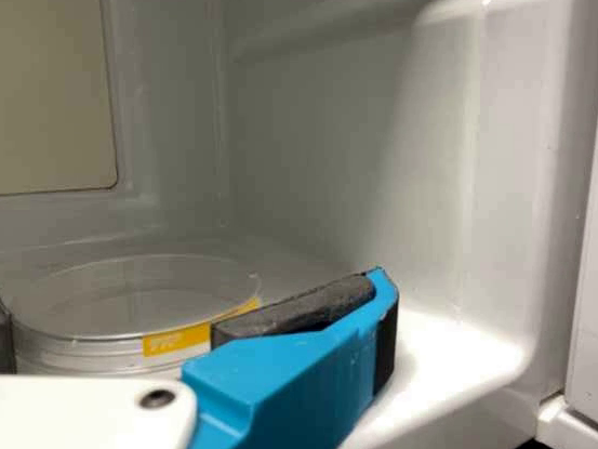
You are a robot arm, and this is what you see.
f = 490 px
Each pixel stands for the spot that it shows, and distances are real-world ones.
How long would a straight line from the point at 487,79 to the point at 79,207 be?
approximately 10.3 in

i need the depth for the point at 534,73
approximately 5.9 in

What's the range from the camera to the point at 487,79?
approximately 6.5 in

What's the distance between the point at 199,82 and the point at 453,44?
approximately 8.2 in

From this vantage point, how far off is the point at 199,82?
approximately 13.3 in

